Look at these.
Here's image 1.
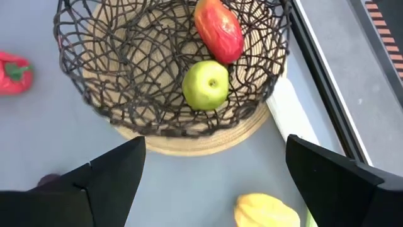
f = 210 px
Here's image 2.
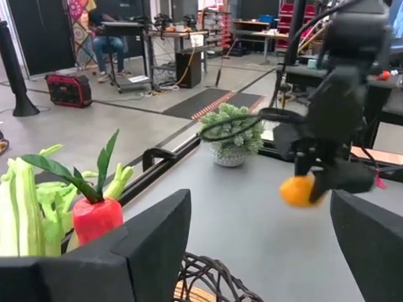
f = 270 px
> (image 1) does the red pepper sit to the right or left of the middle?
left
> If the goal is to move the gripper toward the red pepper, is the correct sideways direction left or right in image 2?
left
